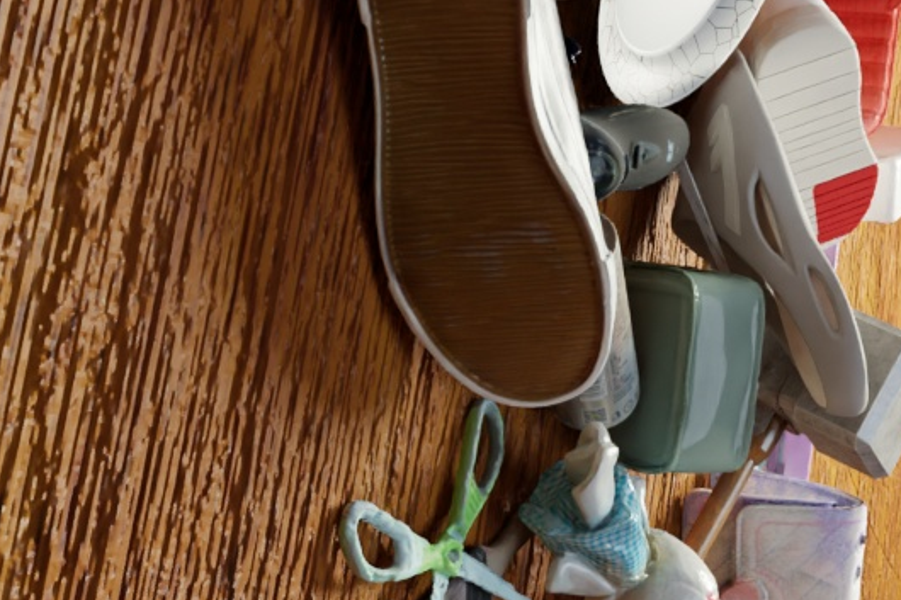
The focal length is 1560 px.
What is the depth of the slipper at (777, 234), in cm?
98.6
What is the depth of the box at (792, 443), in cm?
122.8
